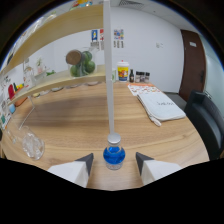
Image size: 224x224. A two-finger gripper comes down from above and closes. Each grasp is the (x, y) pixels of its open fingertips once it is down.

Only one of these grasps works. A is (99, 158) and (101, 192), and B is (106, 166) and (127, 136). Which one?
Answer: B

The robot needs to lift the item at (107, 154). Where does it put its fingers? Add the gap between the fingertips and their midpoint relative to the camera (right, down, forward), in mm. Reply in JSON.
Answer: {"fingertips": [[96, 149], [132, 150]], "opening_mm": 56, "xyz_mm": [4, 59, 126]}

